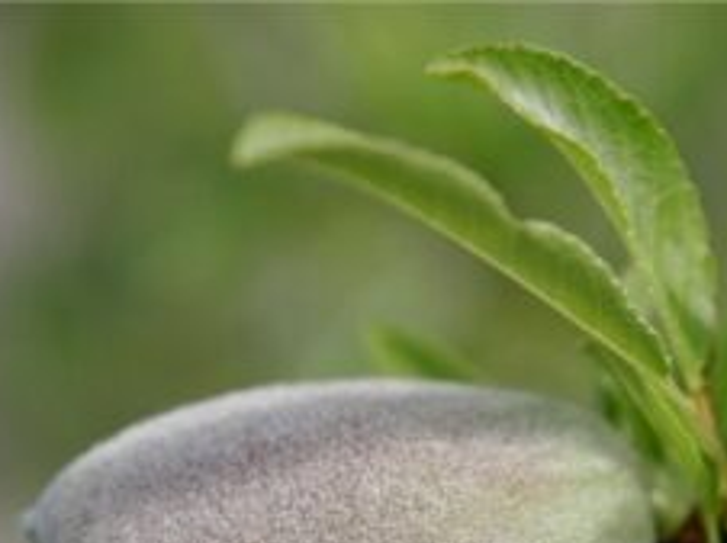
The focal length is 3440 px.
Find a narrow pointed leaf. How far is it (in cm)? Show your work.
Location: (464, 223)
Edge pixels: (255, 117), (664, 351)
Span in pixels = √((664 - 255)² + (351 - 117)²) = 471 px
True span ≈ 2.3 cm
Depth = focal length · true span / span in pixels = 3440 · 2.3 / 471 = 16.8 cm
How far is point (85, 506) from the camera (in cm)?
17.9
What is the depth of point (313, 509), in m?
0.177
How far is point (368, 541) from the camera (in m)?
0.176
